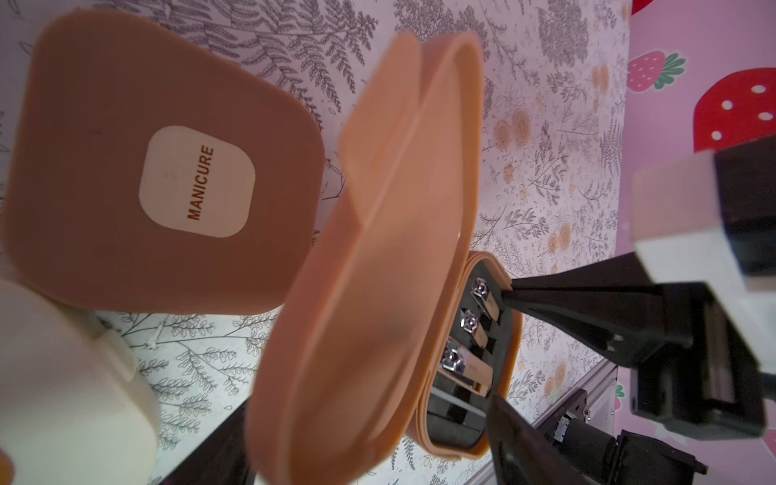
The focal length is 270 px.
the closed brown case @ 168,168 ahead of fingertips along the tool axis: 5.0 cm
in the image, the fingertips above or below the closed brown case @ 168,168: below
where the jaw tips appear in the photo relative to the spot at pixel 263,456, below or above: above
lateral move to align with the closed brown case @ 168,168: left: 8.6 cm
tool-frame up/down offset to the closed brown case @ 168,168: up: 6.6 cm
